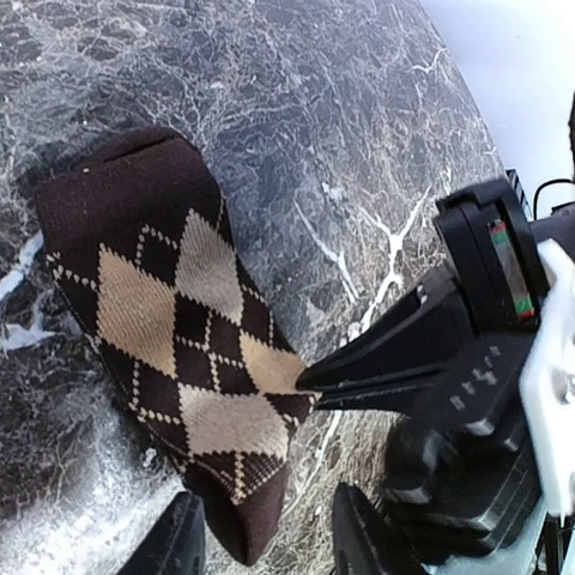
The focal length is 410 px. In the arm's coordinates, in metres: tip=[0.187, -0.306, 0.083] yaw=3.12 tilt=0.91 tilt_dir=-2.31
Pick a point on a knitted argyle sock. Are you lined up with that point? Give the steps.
Knitted argyle sock: pixel (164, 300)
Going straight down, the gripper lands at: (268, 503)
Error right in the picture ≈ 0.004 m
Error up in the picture ≈ 0.061 m
Picture right, in the arm's axes = (cos(yaw), sin(yaw)) = (cos(3.12), sin(3.12)) = (-1.000, 0.022)
Picture up, in the arm's axes = (-sin(yaw), cos(yaw)) = (-0.022, -1.000)
Move = error right × picture right + error up × picture up = 0.004 × (-1.000, 0.022) + 0.061 × (-0.022, -1.000) = (-0.005, -0.061) m
New position = tip + move = (0.187, -0.306) + (-0.005, -0.061) = (0.182, -0.367) m
Length of the move = √((-0.005)² + (-0.061)²) = 0.061 m
Lined up (within 0.02 m)? 0.061 ≥ 0.02, so no
